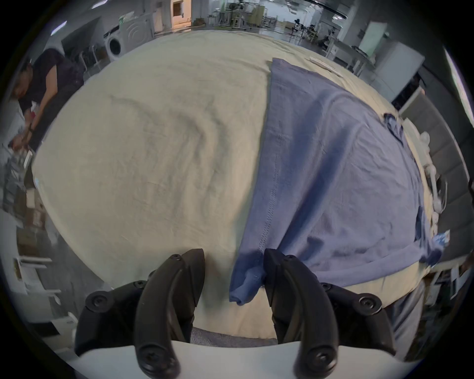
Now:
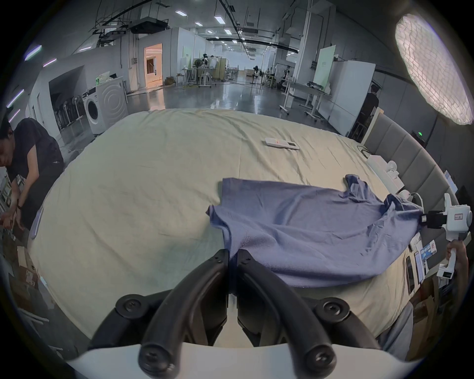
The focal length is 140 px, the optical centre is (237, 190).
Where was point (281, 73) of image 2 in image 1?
[325, 31]
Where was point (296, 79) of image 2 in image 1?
[341, 40]
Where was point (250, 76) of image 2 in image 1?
[290, 29]
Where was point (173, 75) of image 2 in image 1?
[203, 17]
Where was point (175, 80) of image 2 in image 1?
[205, 21]
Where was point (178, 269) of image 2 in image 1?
[211, 104]
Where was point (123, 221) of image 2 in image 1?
[151, 80]
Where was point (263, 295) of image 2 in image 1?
on the gripper
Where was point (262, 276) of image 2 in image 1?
on the gripper
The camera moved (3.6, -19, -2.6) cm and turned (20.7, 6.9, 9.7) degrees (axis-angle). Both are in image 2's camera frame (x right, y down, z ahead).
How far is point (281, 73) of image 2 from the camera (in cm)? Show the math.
Match in image 1: (325, 31)
Lens distortion: too large to triangulate
Depth ≈ 494.8 cm
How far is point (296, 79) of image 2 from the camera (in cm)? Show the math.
Match in image 1: (341, 40)
Lens distortion: too large to triangulate
Depth ≈ 397.7 cm
